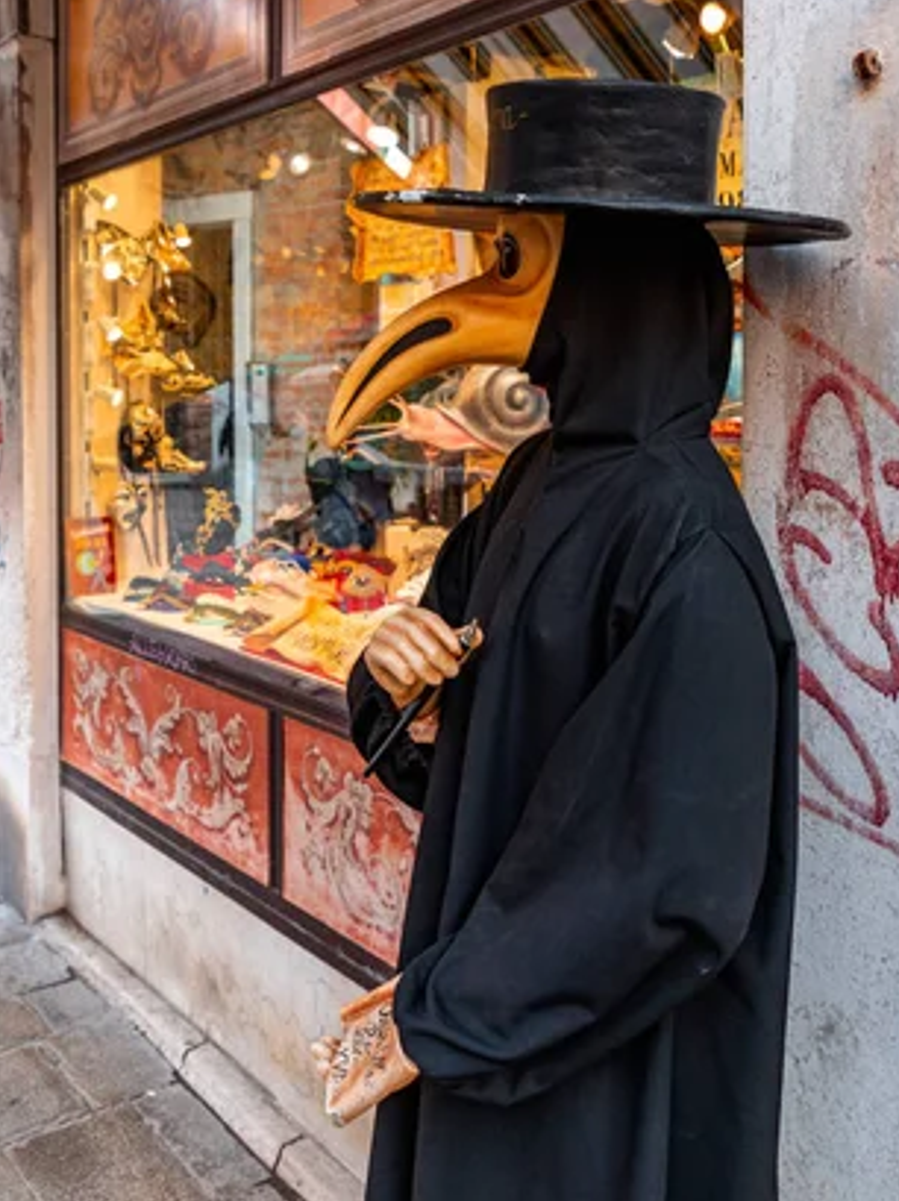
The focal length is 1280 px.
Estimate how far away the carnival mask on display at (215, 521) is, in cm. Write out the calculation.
Endpoints: (224, 489), (208, 555)
Real size: about 23.7 cm
Apparent size = sqrt((224 - 208)^2 + (555 - 489)^2) = 68 px
Depth = focal length * real size / apparent size = 1280 * 23.7 / 68 = 446.1 cm
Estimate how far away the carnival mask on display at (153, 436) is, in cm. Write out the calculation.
Endpoints: (129, 406), (196, 474)
Real size: about 35.1 cm
Apparent size = sqrt((196 - 129)^2 + (474 - 406)^2) = 95 px
Depth = focal length * real size / apparent size = 1280 * 35.1 / 95 = 472.9 cm
